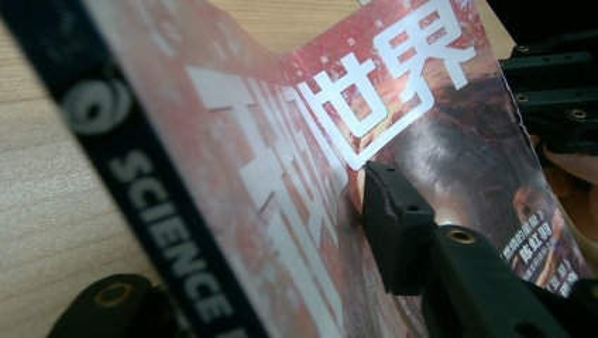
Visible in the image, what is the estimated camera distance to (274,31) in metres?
0.160

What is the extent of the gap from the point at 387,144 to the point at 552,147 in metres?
0.085

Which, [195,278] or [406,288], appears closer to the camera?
[195,278]

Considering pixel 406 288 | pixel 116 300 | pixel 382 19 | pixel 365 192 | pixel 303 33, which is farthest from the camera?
pixel 303 33

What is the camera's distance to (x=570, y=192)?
192 mm

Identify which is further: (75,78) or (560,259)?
(560,259)

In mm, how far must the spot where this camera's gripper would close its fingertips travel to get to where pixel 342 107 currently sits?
38

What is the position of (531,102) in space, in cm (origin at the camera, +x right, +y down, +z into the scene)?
(11.2, -3.3, 14.6)

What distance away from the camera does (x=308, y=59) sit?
0.127 metres

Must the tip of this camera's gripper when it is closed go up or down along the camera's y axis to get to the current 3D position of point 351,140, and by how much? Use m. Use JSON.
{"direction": "up", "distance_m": 0.020}

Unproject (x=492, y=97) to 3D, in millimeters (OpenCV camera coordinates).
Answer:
(88, -33, 138)

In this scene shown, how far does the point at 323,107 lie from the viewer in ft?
0.416

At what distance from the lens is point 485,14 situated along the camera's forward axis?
0.360m

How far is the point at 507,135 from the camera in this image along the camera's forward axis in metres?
0.139

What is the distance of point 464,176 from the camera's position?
0.438 ft

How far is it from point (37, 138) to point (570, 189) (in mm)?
267

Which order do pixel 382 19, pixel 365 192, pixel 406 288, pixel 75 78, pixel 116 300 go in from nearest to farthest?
pixel 75 78, pixel 116 300, pixel 406 288, pixel 365 192, pixel 382 19

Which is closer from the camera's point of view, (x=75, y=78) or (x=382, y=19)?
(x=75, y=78)

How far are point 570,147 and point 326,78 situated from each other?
11.8cm

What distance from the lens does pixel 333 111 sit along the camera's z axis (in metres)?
0.128

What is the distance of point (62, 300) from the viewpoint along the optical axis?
0.078 meters

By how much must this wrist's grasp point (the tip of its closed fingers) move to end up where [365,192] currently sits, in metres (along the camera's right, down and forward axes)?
(0.012, 0.000, -0.015)

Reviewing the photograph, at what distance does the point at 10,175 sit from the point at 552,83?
0.794ft

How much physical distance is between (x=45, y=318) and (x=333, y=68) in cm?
12.3

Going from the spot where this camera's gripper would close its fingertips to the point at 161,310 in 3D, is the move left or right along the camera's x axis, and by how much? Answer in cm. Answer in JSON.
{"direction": "left", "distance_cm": 3.9}

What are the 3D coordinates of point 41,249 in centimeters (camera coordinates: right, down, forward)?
(-6.8, 2.1, 8.0)

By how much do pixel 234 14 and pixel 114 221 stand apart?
11.2 cm
